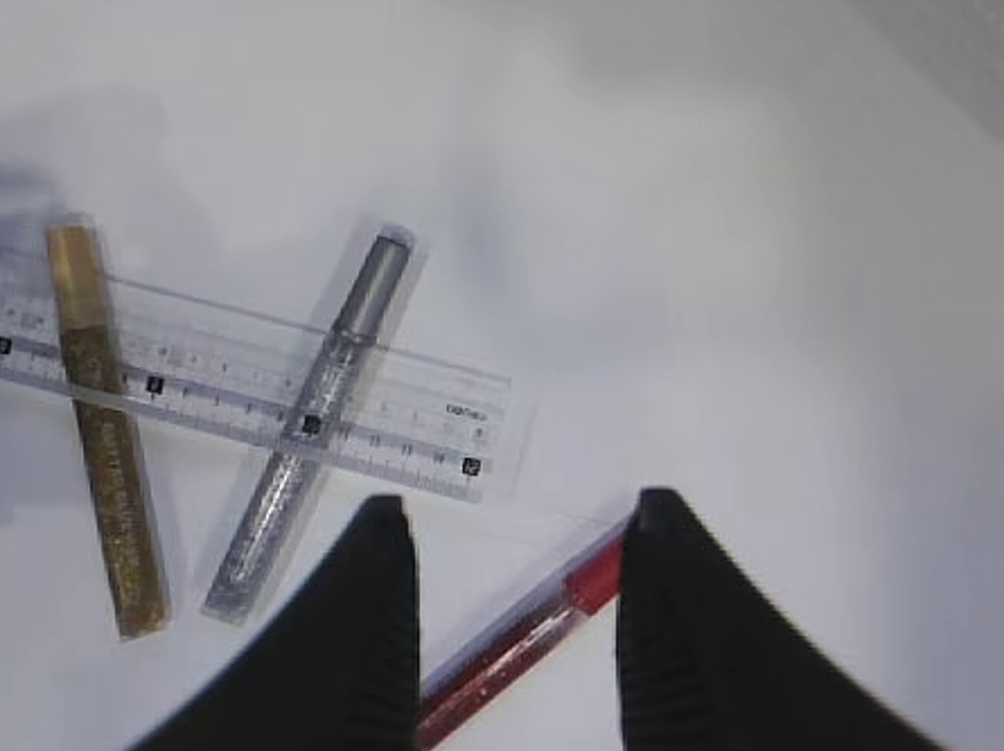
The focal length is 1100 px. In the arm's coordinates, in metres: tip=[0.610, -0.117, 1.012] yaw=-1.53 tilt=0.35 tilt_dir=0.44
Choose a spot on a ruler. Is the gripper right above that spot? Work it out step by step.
Ruler: pixel (215, 368)
Going straight down, the gripper lands at: (599, 297)
Error right in the picture ~ -0.119 m
Error up in the picture ~ -0.022 m
Picture right, in the arm's axes = (cos(yaw), sin(yaw)) = (cos(-1.53), sin(-1.53)) = (0.041, -0.999)
Picture up, in the arm's axes = (-sin(yaw), cos(yaw)) = (0.999, 0.041)
Move = error right * picture right + error up * picture up = -0.119 * (0.041, -0.999) + (-0.022) * (0.999, 0.041) = (-0.027, 0.118) m
Target = tip + move = (0.610, -0.117) + (-0.027, 0.118) = (0.583, 0.001) m
Distance to move = sqrt((-0.027)**2 + 0.118**2) = 0.121 m
Lined up (within 0.02 m)? 0.121 >= 0.02, so no
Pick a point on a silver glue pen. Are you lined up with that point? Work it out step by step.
Silver glue pen: pixel (285, 481)
Going straight down, the gripper lands at: (599, 297)
Error right in the picture ~ -0.096 m
Error up in the picture ~ -0.056 m
Picture right, in the arm's axes = (cos(yaw), sin(yaw)) = (cos(-1.53), sin(-1.53)) = (0.041, -0.999)
Picture up, in the arm's axes = (-sin(yaw), cos(yaw)) = (0.999, 0.041)
Move = error right * picture right + error up * picture up = -0.096 * (0.041, -0.999) + (-0.056) * (0.999, 0.041) = (-0.060, 0.094) m
Target = tip + move = (0.610, -0.117) + (-0.060, 0.094) = (0.550, -0.023) m
Distance to move = sqrt((-0.060)**2 + 0.094**2) = 0.112 m
Lined up (within 0.02 m)? 0.112 >= 0.02, so no
